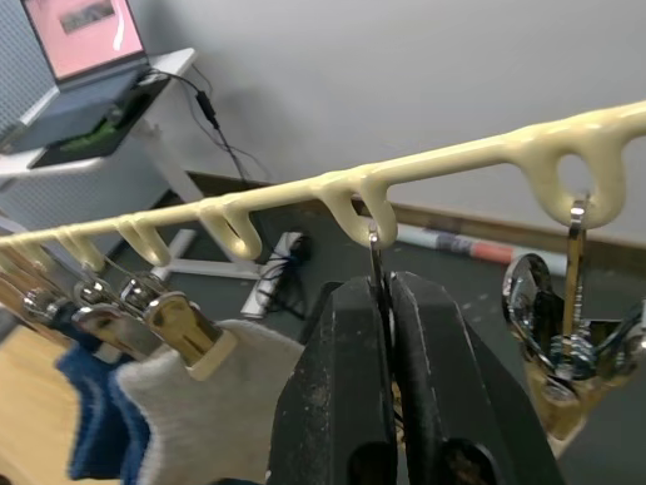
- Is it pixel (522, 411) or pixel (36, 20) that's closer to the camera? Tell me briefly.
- Looks like pixel (522, 411).
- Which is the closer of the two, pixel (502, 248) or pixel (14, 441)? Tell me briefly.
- Pretty sure it's pixel (14, 441).
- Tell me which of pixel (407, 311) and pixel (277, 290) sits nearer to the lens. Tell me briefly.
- Pixel (407, 311) is closer to the camera.
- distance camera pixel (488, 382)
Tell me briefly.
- Roughly 6.6 cm.
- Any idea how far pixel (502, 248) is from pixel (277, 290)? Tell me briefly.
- 60.3 cm
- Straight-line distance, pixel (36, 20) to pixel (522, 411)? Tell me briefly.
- Around 151.1 cm, point to point.
